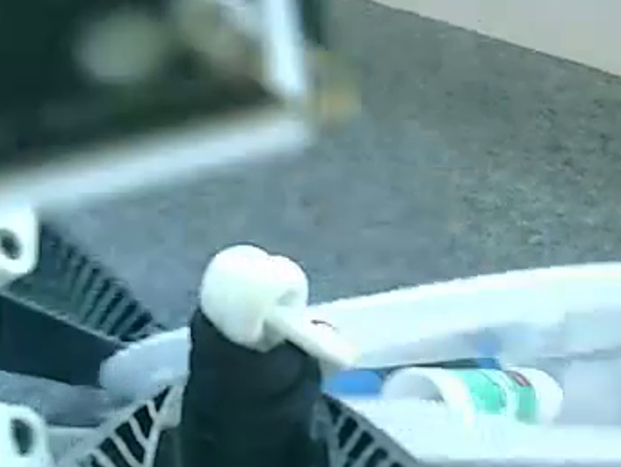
<question>What's the as-the-crow-flies distance from the surface at (106, 213) to the surface at (215, 242)? Roughly is fine.</question>
<answer>5cm</answer>
<question>How far is it from the surface at (238, 282) over to the surface at (482, 235)? Roughly is fine.</question>
<answer>30cm</answer>
<question>Please report the distance between the lens and the surface at (215, 242). Roughly is fine.</question>
<answer>37cm</answer>
<question>closest to cam between the surface at (238, 282) and the surface at (187, 278)?</question>
<answer>the surface at (238, 282)</answer>
<question>What's the distance from my viewpoint to the surface at (480, 53)? Roughly is fine.</question>
<answer>48cm</answer>
<question>Can you tell how far the surface at (106, 213) is from the camera? Roughly is fine.</question>
<answer>38cm</answer>
<question>Estimate the true distance between the surface at (531, 193) and the surface at (480, 53). Roughly is fine.</question>
<answer>11cm</answer>
